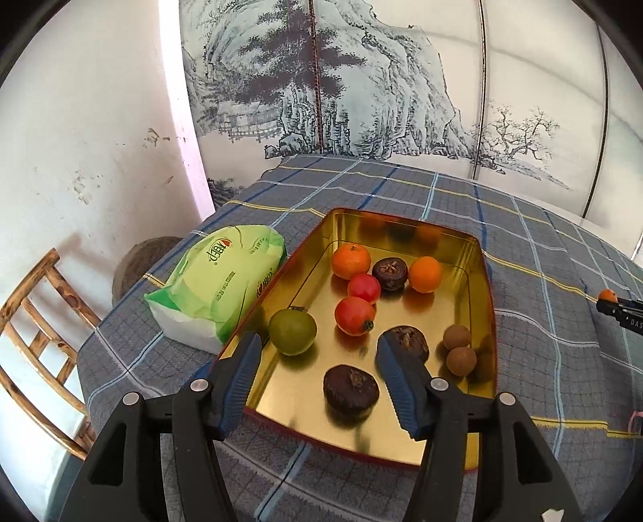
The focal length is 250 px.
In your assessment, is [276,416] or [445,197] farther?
[445,197]

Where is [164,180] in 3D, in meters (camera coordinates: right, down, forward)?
(-0.602, -0.356, 0.773)

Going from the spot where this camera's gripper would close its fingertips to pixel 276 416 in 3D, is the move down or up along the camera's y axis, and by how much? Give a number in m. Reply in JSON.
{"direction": "down", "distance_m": 0.072}

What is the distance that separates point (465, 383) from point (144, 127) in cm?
105.5

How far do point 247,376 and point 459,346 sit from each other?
167 millimetres

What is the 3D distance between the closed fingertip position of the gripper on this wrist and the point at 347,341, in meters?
0.086

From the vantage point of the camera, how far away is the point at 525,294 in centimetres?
22.6

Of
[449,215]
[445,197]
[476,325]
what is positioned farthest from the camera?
[445,197]

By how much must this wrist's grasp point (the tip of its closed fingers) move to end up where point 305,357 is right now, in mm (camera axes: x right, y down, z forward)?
(-12, 37, 67)

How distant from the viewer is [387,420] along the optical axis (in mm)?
153

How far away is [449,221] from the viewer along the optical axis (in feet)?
1.165

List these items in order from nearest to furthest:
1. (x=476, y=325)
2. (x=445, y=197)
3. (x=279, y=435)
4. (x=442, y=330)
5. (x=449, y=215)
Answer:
(x=279, y=435), (x=476, y=325), (x=442, y=330), (x=449, y=215), (x=445, y=197)

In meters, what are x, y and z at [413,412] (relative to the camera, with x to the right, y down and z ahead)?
(0.028, 0.042, 0.061)

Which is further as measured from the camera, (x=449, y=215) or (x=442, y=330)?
(x=449, y=215)

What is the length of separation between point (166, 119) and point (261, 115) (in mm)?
405

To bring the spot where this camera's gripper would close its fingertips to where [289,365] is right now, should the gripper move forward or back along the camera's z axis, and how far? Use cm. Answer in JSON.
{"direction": "forward", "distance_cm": 6.3}

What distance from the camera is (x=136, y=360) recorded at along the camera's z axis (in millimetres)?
188

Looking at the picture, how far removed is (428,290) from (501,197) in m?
0.435

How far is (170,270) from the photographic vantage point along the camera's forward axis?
0.956 ft

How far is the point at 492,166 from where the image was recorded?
0.582 meters

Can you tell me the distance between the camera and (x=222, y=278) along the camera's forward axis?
189 mm

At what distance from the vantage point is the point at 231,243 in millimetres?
215

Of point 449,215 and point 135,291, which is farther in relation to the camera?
point 449,215

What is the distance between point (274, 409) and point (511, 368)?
0.689ft

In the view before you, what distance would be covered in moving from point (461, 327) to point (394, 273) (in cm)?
8.6

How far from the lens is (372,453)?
0.134 meters

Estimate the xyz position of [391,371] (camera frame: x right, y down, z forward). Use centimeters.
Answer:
(2.6, 3.7, 8.3)
